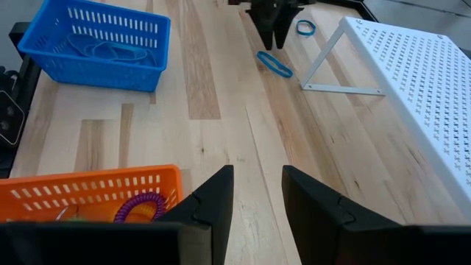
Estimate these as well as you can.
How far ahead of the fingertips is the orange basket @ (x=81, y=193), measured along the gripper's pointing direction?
Roughly 0.090 meters

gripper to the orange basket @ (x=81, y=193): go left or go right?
Left

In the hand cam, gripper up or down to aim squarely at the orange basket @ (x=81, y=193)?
Down

